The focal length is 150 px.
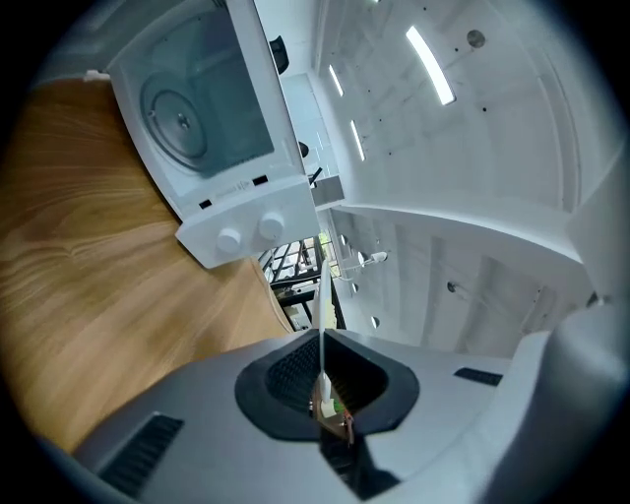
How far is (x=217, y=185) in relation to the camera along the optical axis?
0.626 ft

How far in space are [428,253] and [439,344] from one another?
9.320 feet

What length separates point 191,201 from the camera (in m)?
0.19

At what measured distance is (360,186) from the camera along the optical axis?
4976 millimetres

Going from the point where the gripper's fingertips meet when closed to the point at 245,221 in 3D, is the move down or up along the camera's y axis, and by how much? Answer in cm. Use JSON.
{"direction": "up", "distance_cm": 10.3}

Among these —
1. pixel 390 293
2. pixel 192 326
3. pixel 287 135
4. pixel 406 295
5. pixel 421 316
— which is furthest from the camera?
pixel 390 293

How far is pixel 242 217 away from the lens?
0.20 metres

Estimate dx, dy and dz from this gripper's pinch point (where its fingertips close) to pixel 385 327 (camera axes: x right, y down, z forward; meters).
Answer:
(3.537, 3.678, 6.799)

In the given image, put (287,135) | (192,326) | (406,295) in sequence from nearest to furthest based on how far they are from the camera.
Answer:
(287,135) → (192,326) → (406,295)

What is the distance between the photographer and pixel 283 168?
0.622 ft

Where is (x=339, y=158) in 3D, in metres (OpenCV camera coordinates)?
(0.741, -3.259, 4.465)

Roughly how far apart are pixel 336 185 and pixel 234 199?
5.85 metres

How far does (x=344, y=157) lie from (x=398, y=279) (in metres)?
4.78

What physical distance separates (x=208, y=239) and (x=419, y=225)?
190.2cm

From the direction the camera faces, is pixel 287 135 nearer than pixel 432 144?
Yes

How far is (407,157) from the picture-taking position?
2959 millimetres

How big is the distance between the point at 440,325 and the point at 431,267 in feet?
5.73

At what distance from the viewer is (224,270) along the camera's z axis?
342 millimetres

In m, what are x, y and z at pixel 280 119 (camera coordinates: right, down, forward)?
(-0.048, -0.176, 0.149)

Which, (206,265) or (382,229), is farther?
(382,229)

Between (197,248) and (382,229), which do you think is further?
(382,229)

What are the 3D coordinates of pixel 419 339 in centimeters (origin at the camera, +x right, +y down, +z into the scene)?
(373.6, 304.4, 436.5)

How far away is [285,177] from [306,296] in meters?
0.94

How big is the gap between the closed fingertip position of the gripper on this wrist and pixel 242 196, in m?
0.20

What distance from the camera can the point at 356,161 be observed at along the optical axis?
4.71 metres

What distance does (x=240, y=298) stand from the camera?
376mm

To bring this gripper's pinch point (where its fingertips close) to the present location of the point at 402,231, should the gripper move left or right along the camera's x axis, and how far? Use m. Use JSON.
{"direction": "right", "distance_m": 2.609}
